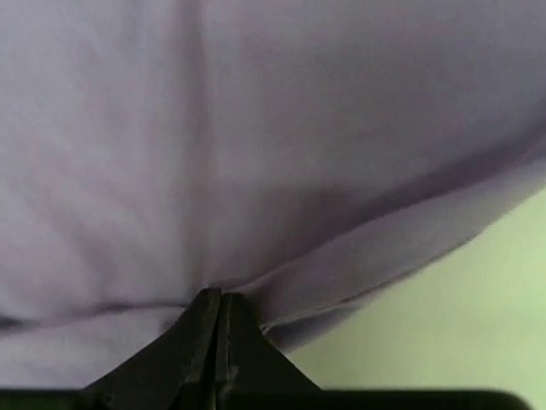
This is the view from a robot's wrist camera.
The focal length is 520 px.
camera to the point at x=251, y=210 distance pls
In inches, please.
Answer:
Roughly 5 in.
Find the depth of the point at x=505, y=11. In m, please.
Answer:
0.12 m from the camera.
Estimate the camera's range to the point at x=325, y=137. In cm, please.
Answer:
I'd estimate 13 cm.
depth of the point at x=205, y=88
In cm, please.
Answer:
Roughly 13 cm from the viewpoint.
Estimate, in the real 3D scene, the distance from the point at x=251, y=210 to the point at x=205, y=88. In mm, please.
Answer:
~33 mm
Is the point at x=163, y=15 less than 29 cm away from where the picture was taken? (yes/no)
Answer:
Yes.
